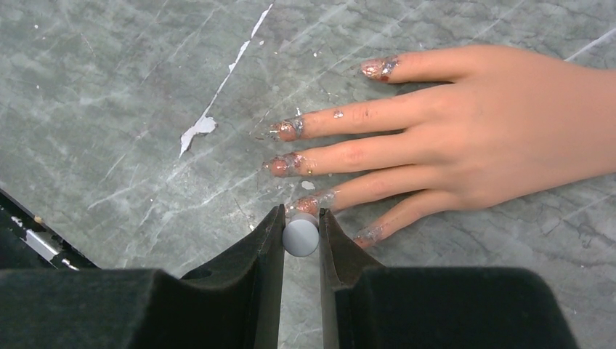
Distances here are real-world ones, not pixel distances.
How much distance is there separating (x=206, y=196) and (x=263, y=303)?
142 mm

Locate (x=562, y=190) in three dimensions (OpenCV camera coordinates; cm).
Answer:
(14.0, 1.0, 17.6)

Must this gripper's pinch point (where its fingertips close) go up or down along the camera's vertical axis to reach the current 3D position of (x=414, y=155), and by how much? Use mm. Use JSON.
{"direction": "up", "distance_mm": 28}

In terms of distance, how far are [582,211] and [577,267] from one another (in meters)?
0.031

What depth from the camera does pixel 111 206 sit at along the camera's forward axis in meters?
0.222

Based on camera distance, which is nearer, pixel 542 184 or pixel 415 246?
pixel 542 184

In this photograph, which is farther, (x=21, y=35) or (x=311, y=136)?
(x=21, y=35)

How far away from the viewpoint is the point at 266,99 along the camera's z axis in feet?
0.667

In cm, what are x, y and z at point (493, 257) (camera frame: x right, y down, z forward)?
(10.5, 4.9, 18.2)

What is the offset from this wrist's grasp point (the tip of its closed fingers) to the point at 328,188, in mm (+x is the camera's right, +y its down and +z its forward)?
(14, -10, 35)

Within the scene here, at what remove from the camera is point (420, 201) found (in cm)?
17.3

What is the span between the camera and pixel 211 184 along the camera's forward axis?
0.210 metres

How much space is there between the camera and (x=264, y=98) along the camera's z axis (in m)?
0.204

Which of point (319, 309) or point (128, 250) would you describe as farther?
point (128, 250)

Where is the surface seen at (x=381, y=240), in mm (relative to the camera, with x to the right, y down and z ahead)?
(38, 38, 178)

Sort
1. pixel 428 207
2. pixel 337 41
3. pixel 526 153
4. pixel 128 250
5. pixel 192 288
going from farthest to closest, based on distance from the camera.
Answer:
pixel 128 250 > pixel 337 41 > pixel 428 207 > pixel 526 153 > pixel 192 288

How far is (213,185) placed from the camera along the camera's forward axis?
20.9 centimetres

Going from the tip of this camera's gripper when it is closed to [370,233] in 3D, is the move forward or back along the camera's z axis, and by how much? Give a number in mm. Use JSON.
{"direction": "forward", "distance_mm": 27}

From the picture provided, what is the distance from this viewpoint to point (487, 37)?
0.182 meters

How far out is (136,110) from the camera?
0.716 ft

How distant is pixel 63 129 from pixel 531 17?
0.317 meters

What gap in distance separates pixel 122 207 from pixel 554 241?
0.904 feet

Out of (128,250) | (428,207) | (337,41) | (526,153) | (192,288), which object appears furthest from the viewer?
(128,250)

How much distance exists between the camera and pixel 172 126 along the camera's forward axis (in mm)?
214

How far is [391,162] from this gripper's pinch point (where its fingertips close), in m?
0.057

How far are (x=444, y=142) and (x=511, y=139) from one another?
1.17 inches

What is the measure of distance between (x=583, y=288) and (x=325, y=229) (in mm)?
166
